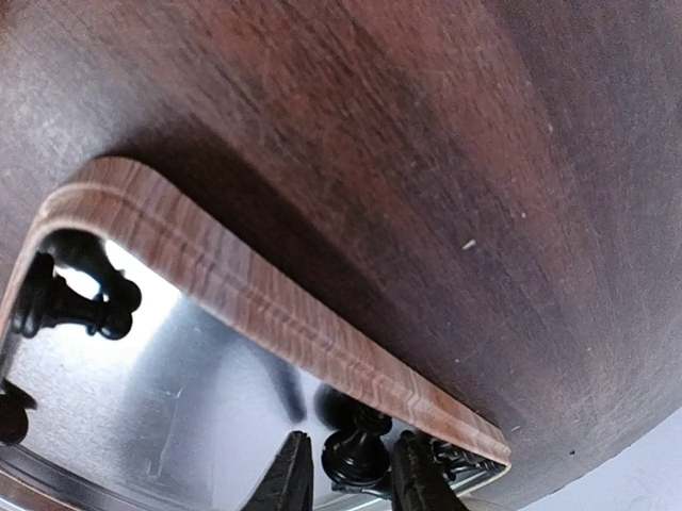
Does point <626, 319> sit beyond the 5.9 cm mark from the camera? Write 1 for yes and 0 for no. 1
